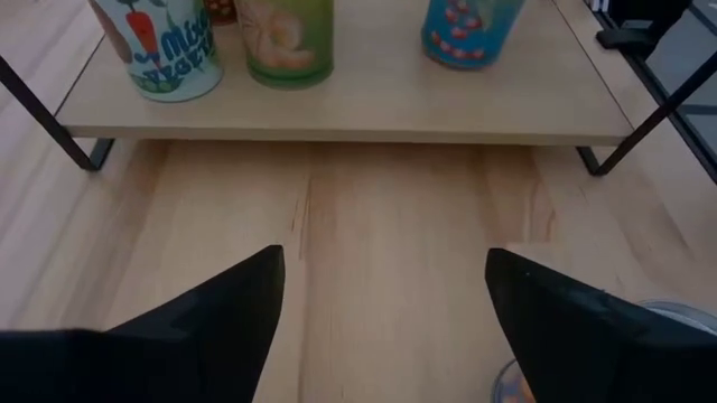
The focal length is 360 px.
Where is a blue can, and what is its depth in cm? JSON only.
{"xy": [468, 24], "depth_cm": 25.6}
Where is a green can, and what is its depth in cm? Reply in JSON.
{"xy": [287, 26], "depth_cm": 22.5}
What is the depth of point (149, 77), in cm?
23.2
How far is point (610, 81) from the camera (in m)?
0.37
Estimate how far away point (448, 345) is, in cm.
21.6
